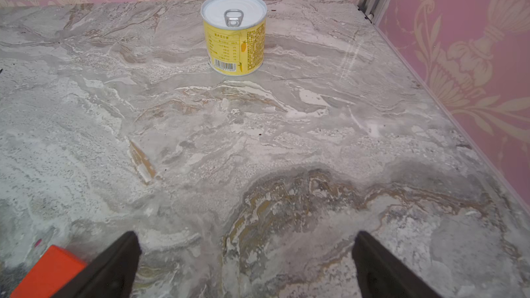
Along the approach axis only, how far from the fingertips to the orange block at column 58, row 266?
a. 0.011 m b. 0.006 m c. 0.003 m d. 0.023 m
d
Say whether I should move up or down, in my camera's view, to point at the orange block at column 58, row 266.
a. up b. down
b
left or right of the gripper, the orange block at column 58, row 266?
a. right b. left
b
